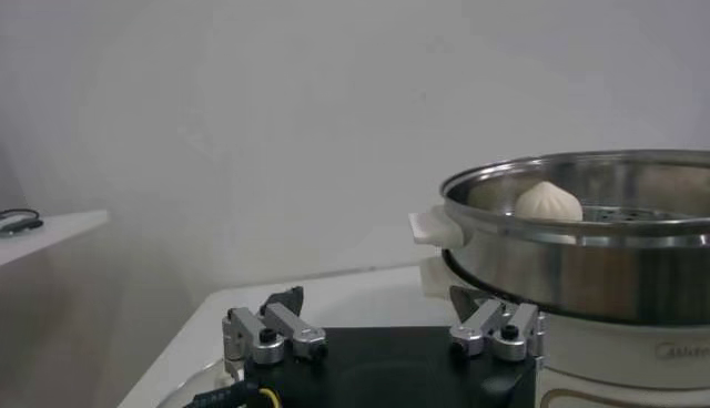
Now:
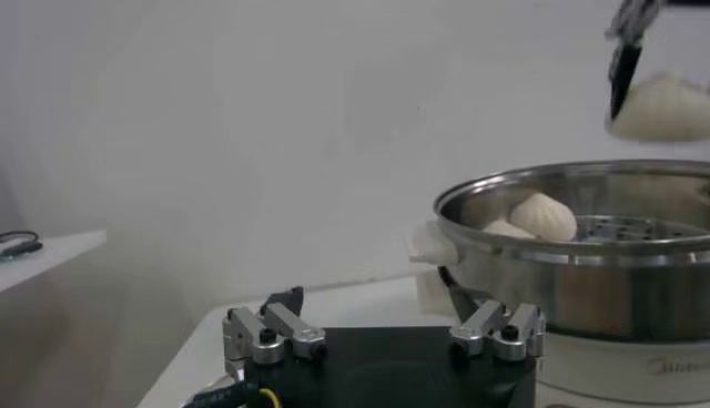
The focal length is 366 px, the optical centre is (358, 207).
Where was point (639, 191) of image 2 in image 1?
[647, 182]
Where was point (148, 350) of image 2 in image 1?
[147, 333]
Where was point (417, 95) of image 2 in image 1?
[424, 83]
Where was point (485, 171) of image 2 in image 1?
[490, 162]
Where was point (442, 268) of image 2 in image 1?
[446, 252]
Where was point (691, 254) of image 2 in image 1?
[701, 236]
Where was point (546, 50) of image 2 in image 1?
[556, 40]
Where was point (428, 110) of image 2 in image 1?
[435, 98]
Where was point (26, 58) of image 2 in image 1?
[30, 33]
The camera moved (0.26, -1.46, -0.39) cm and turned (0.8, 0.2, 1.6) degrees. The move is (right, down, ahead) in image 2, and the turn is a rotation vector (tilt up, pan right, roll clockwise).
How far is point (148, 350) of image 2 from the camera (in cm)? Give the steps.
In image 1: (147, 333)
Lens distortion: small
Corrected for the turn = (147, 333) rotated by (-0.8, -0.2, -1.6) degrees = (148, 345)
Disparity in y = 345 - 350 = -5 px, too small to triangulate
Estimated depth ~ 78.1 cm
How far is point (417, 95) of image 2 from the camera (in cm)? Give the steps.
In image 1: (424, 83)
Lens distortion: small
Corrected for the turn = (424, 83) rotated by (-0.8, -0.2, -1.6) degrees = (419, 87)
Disparity in y = 87 - 95 = -8 px, too small to triangulate
Estimated depth ~ 65.6 cm
